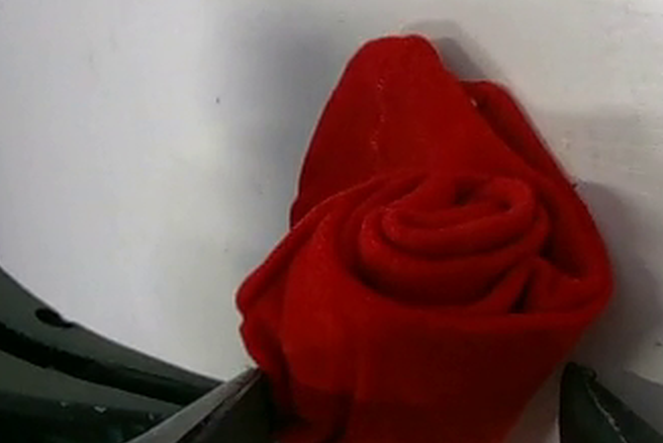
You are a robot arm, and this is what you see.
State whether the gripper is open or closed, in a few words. Open, around the fabric
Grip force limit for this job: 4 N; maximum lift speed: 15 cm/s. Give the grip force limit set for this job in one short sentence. The grip force limit is 4 N.
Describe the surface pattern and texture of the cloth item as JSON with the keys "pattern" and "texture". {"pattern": "plain", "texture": "soft fabric with rolled folds"}
How far do the arm's fingertips sit from the red sock near column 427, row 300? No need to be exact. Around 3 centimeters.
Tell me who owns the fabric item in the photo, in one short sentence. The photo can't show who owns the fabric item.
